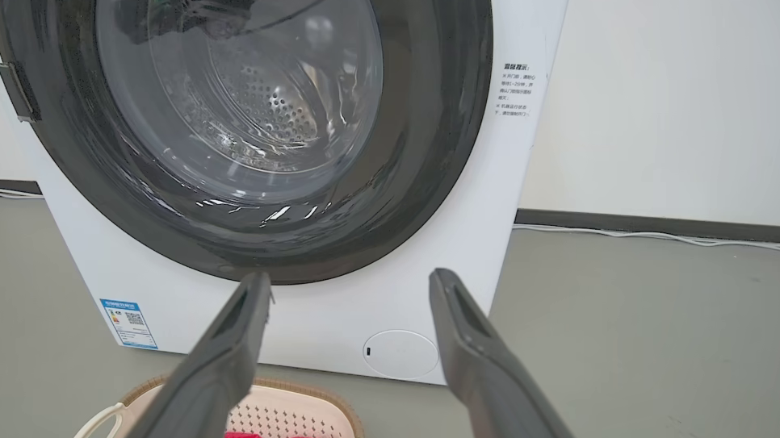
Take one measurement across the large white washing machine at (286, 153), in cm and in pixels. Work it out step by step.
Real span ≈ 62.0 cm
Edges: (28, 153), (529, 153)
Apparent span = 529 - 28 = 501 px
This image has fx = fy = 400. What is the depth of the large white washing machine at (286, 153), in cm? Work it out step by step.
Depth = focal length * real span / apparent span = 400 * 62.0 / 501 = 49.5 cm
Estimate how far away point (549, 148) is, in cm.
108.1
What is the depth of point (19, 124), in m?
0.493
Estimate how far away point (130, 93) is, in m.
0.480
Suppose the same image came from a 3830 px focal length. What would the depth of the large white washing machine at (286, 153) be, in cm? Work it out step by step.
Depth = focal length * real span / apparent span = 3830 * 62.0 / 501 = 474.0 cm
